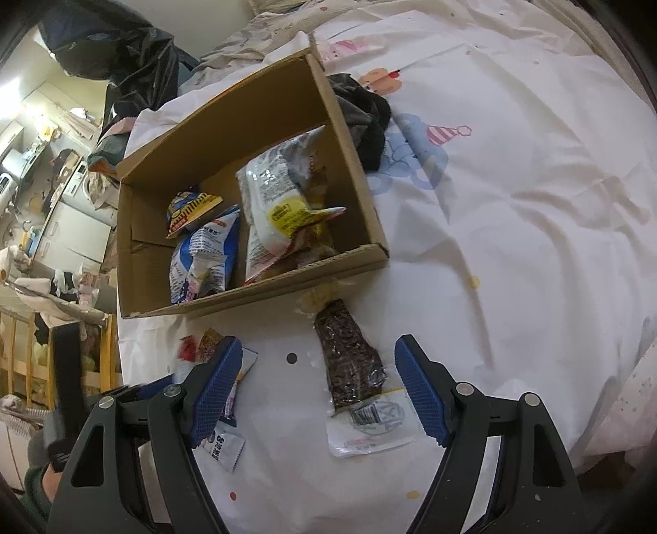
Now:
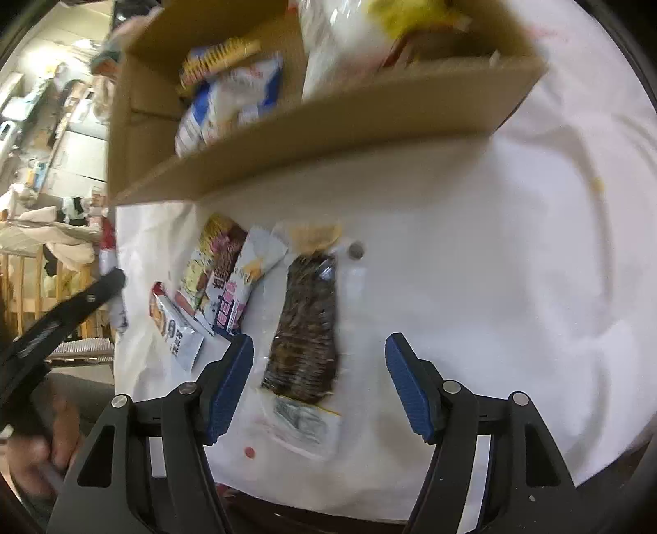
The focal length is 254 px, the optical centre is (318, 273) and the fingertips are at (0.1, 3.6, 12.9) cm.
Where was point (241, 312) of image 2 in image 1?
[232, 404]
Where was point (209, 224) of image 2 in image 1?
[205, 338]
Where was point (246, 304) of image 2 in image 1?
[235, 399]
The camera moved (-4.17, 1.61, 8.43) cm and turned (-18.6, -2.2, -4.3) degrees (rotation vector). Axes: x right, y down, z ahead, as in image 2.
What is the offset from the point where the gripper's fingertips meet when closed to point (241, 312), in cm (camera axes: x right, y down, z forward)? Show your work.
Same point in image 1: (232, 404)
Lens distortion: too large to triangulate
Depth by eye ~ 17.8 cm
Right of the camera ~ -5.6 cm
Down from the camera ~ 2.9 cm
Offset = (right, down, depth) - fingertips = (-5.6, 2.9, 17.8) - (0.1, 3.6, 12.9) = (-5.7, -0.7, 4.9) cm
Between the fingers? no
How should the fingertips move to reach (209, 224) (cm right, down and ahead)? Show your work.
Same point in image 1: (205, 338)
Lens distortion: too large to triangulate
Depth by eye ~ 21.3 cm
Right of the camera ~ -9.9 cm
Down from the camera ~ -4.5 cm
Offset = (right, down, depth) - fingertips = (-9.9, -4.5, 21.3) - (0.1, 3.6, 12.9) = (-10.0, -8.1, 8.4) cm
Between the fingers? no
